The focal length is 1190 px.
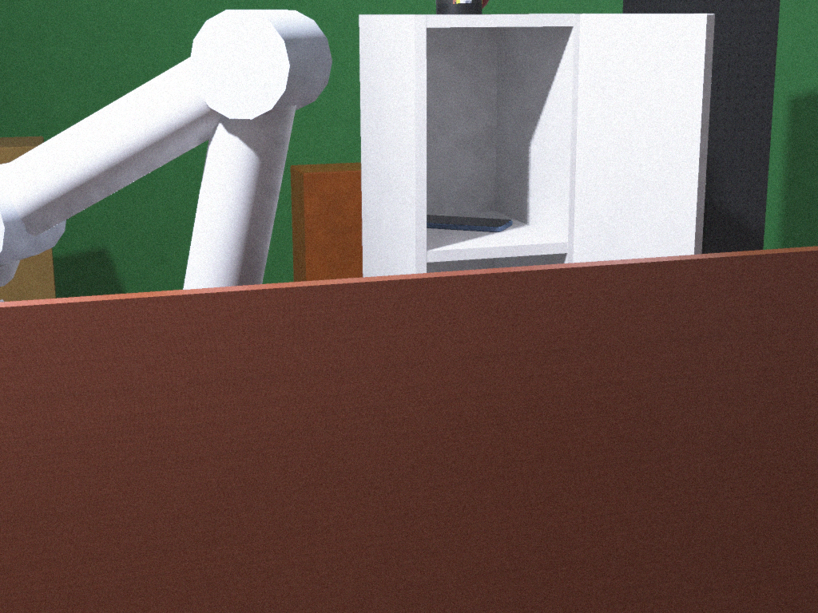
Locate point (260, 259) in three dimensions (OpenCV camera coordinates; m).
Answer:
(-0.155, -0.049, 1.244)

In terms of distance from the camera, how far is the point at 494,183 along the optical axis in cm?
190.9

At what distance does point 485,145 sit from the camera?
1890mm

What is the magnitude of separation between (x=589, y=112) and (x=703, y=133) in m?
0.198

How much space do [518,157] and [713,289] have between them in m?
0.650

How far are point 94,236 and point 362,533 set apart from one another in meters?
3.884

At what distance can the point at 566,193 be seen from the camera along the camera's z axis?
1.649m

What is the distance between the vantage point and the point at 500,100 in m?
1.863

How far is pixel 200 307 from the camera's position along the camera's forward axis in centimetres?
106.1

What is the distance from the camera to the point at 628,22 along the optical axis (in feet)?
4.968

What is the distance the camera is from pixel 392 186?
1.678 m

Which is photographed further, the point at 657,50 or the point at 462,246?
the point at 462,246

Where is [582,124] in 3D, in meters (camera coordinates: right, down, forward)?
(0.236, -0.248, 1.610)

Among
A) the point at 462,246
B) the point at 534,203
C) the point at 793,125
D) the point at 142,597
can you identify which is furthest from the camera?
the point at 793,125

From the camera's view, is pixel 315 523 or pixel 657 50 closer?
pixel 315 523

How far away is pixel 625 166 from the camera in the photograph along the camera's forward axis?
1554 millimetres

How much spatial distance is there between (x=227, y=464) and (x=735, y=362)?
534 millimetres

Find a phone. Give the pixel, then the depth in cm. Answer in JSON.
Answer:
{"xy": [467, 223], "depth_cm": 175.7}
